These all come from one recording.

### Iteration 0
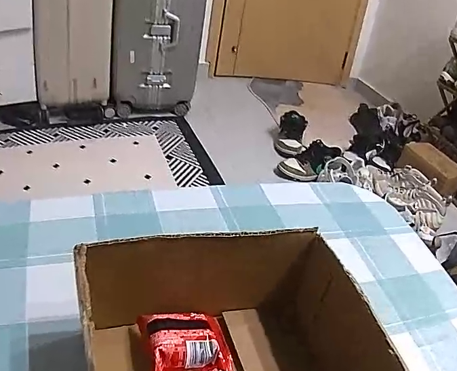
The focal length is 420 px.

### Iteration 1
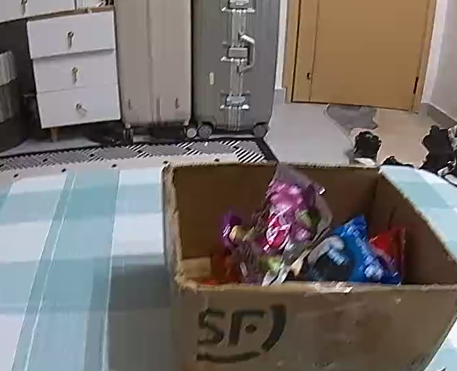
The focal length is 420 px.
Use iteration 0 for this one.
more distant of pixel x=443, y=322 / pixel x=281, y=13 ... pixel x=281, y=13
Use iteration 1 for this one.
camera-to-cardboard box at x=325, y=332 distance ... 29.0 cm
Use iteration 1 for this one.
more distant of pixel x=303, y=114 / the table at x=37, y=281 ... pixel x=303, y=114
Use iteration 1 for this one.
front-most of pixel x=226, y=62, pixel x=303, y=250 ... pixel x=303, y=250
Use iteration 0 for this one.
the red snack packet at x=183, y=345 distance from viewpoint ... 36.2 cm
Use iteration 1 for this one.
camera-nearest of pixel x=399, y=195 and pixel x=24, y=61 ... pixel x=399, y=195
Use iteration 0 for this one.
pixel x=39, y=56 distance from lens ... 180.1 cm
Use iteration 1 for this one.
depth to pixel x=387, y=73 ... 317.0 cm
